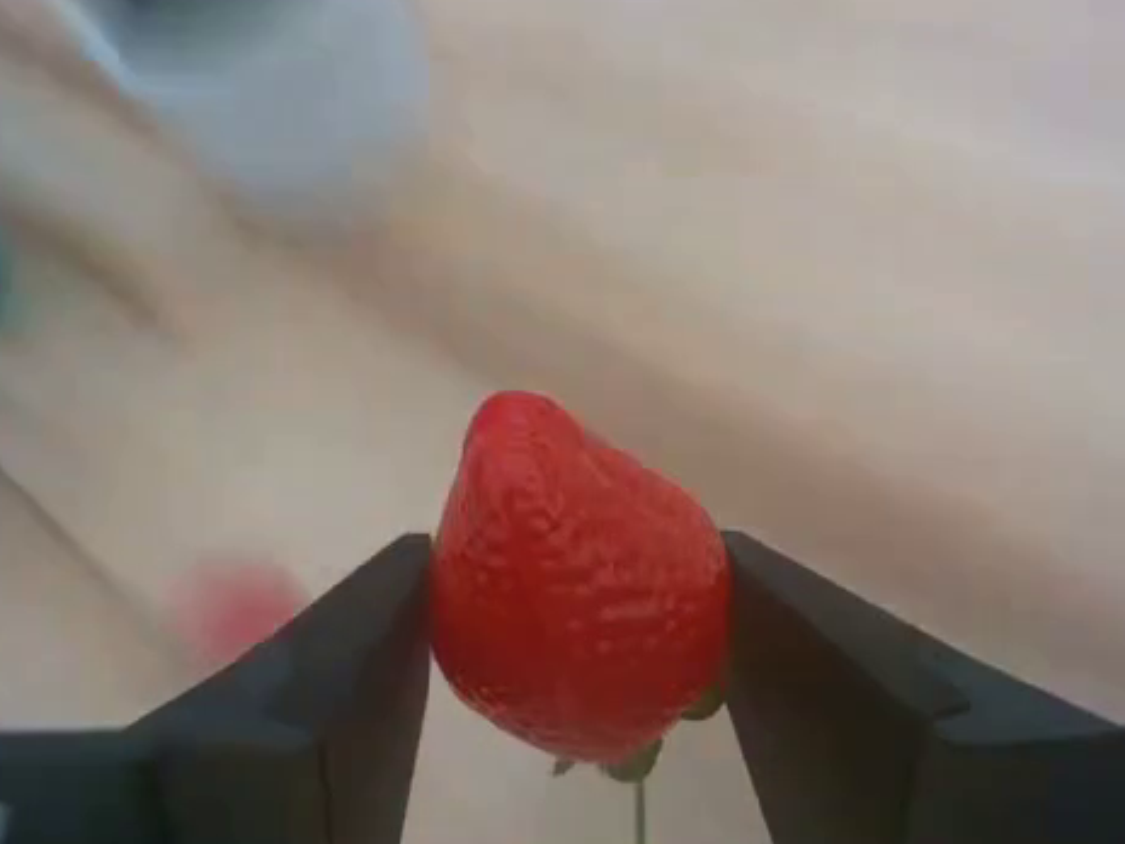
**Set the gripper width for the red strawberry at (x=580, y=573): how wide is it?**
approx. 37 millimetres

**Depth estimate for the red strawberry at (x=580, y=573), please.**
approx. 88 millimetres

